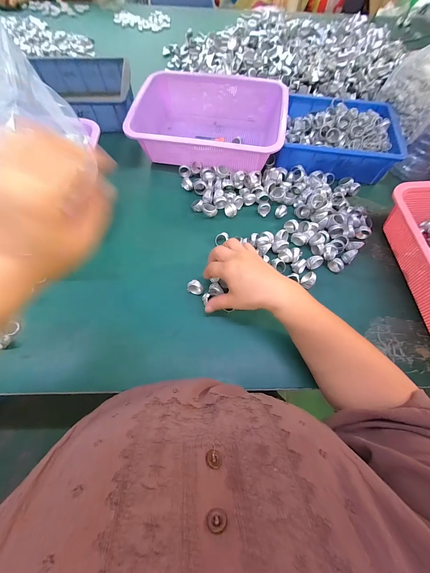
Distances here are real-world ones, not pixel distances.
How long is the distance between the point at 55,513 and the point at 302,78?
2.701 feet

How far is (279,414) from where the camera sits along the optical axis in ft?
0.735

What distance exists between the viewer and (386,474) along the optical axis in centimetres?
19.1

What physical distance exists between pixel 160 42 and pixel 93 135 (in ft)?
1.827

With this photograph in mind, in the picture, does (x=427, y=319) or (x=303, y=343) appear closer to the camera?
(x=303, y=343)

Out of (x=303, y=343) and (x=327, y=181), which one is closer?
(x=303, y=343)

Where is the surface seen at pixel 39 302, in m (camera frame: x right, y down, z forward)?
(-0.265, 0.024, 0.345)

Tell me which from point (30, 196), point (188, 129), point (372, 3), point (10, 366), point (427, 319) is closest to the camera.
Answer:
point (30, 196)

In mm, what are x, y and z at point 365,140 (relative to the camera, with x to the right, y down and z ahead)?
(304, -295, 460)

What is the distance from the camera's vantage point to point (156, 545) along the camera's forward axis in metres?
0.134

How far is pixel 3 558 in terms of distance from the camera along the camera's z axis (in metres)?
0.122

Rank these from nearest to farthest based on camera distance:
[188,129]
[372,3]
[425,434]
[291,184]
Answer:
[425,434] < [291,184] < [188,129] < [372,3]

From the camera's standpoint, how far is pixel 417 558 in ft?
0.435

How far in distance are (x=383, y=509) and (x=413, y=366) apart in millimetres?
264

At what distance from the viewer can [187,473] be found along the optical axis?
16.8 cm

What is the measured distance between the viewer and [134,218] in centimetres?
41.9

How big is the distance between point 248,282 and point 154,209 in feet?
0.857

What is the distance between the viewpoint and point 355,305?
1.273 ft

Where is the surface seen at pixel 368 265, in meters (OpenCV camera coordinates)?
(0.277, -0.039, 0.411)

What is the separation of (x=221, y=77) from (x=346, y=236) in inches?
19.79

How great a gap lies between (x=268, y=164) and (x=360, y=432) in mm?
487

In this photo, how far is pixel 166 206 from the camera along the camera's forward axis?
444 millimetres

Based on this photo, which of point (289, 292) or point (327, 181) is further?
point (327, 181)
